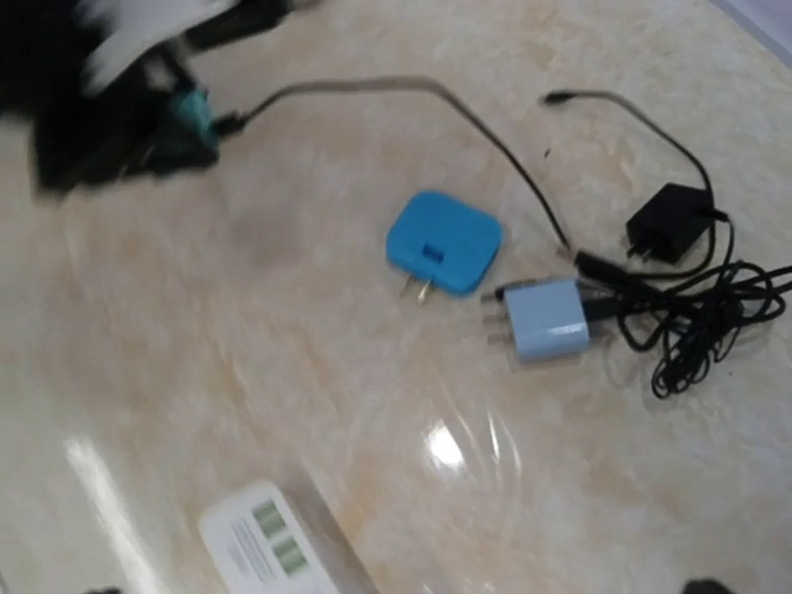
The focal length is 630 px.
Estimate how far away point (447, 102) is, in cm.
46.0
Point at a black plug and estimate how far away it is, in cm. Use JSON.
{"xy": [663, 229], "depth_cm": 37.1}
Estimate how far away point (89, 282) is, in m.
0.405
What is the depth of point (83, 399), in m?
0.371
